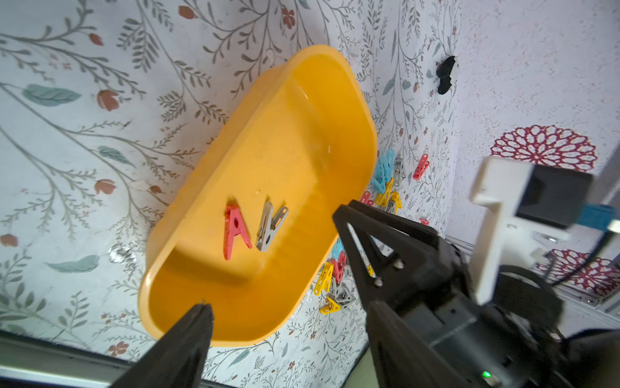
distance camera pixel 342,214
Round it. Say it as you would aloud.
nineteen centimetres
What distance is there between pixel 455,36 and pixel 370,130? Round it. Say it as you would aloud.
thirty-nine centimetres
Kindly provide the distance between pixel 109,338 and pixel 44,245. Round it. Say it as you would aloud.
ten centimetres
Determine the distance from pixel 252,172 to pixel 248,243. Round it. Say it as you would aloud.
seven centimetres
